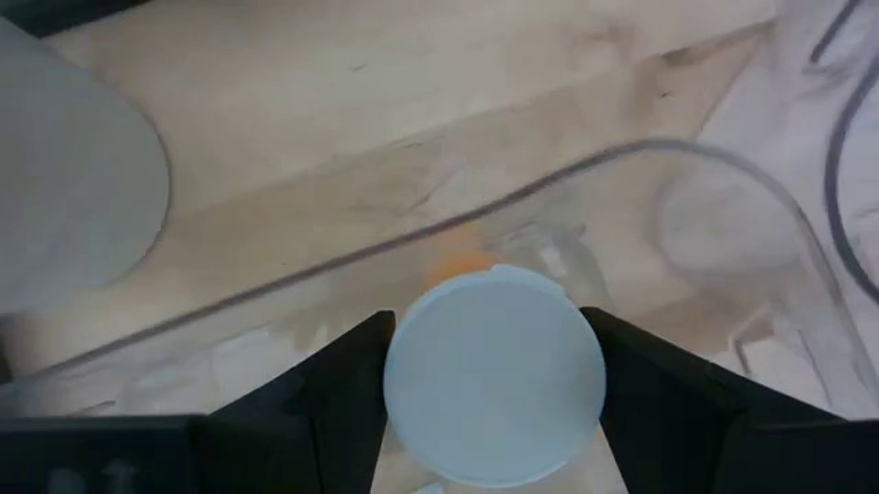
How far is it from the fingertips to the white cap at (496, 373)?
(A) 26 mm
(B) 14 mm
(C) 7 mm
(A) 26 mm
